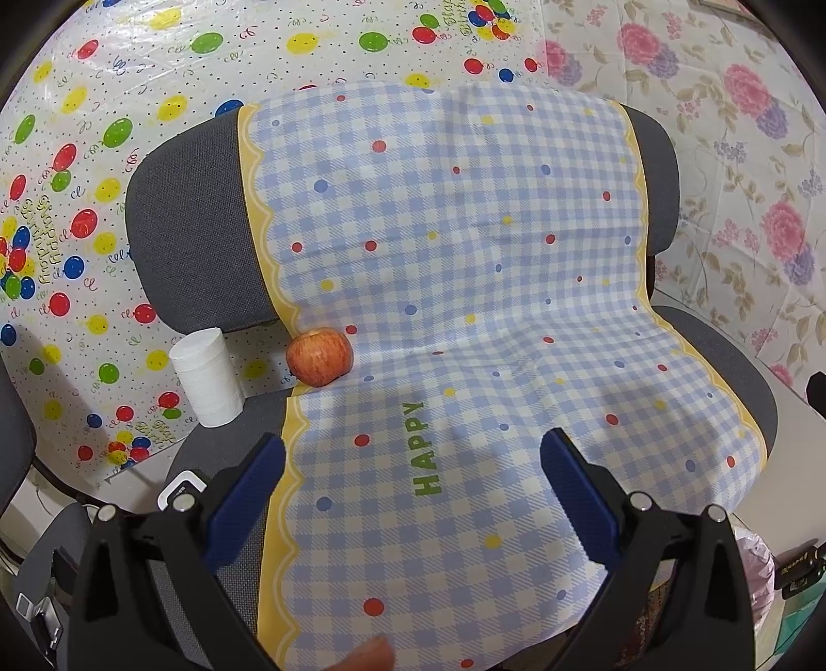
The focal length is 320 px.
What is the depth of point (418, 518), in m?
0.24
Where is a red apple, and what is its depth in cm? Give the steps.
Pixel: (319, 355)
Edge pixels: (291, 370), (348, 342)
Apparent size = sqrt((348 - 291)^2 + (370 - 342)^2) = 64 px
Actual size ≈ 8.0 cm
Depth = focal length * actual size / apparent size = 320 * 8.0 / 64 = 40.0 cm
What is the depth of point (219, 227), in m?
0.29
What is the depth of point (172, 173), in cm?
24.6
